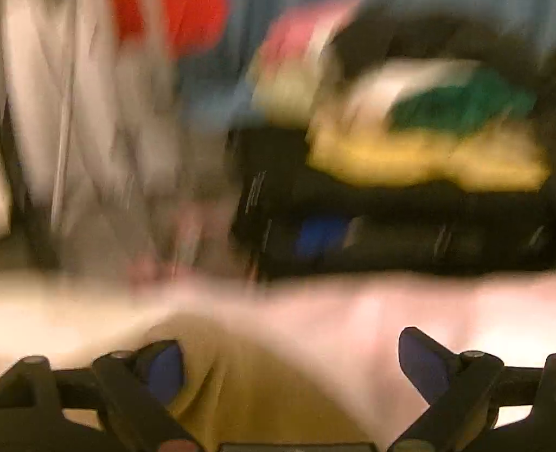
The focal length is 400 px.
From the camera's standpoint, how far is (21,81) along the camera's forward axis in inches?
45.23

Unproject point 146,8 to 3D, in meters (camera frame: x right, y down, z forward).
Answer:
(-0.262, -0.428, 0.682)

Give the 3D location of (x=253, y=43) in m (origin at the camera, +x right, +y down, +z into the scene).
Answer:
(-0.074, -0.513, 1.055)

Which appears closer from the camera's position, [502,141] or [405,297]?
[405,297]

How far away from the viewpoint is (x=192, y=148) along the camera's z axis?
96.4 cm

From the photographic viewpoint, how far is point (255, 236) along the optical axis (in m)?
0.87

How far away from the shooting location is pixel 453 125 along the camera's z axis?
2.321ft

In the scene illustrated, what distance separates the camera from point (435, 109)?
2.290 feet

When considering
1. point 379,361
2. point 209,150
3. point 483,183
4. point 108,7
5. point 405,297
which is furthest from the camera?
point 209,150

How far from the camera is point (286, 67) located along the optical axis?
0.86 m

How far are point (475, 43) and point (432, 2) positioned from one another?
15.98 inches

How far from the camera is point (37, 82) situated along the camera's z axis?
115.0 centimetres

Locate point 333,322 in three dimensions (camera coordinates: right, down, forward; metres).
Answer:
(0.033, 0.057, 0.233)

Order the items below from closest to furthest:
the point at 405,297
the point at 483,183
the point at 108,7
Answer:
the point at 405,297 → the point at 108,7 → the point at 483,183

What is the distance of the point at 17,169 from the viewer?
76.0 cm

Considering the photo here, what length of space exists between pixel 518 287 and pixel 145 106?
715mm

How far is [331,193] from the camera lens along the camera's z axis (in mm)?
744

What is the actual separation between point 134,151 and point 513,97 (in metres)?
0.77

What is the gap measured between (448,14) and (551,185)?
39.2cm

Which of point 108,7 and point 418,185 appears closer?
point 108,7

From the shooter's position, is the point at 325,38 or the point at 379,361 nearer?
the point at 379,361

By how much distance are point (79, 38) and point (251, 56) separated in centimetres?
53.6

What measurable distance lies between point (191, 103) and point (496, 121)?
0.69 meters
